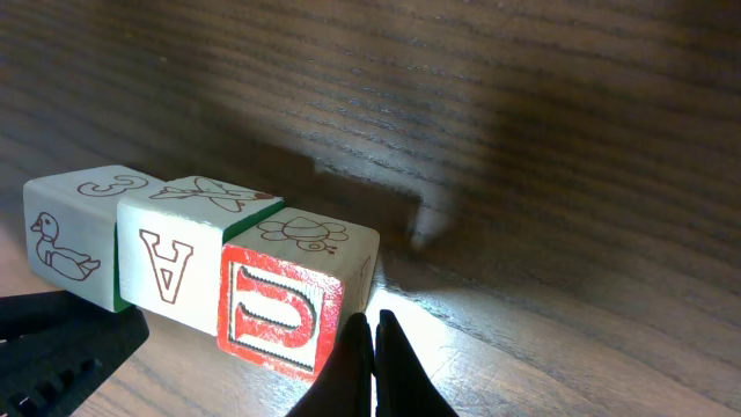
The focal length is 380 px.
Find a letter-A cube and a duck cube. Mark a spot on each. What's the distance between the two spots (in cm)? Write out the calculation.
Letter-A cube: at (181, 218), depth ~ 8.5 cm
Duck cube: at (71, 200), depth ~ 9.4 cm
Difference in the image plane ~ 3.3 cm
Depth difference = 9.4 - 8.5 = 0.9 cm
Total distance = sqrt(difference in the image plane**2 + depth difference**2) = sqrt(3.3**2 + 0.9**2) = 3.4 cm
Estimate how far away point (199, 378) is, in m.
0.141
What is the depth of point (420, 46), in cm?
8.8
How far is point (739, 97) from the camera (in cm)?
7.5
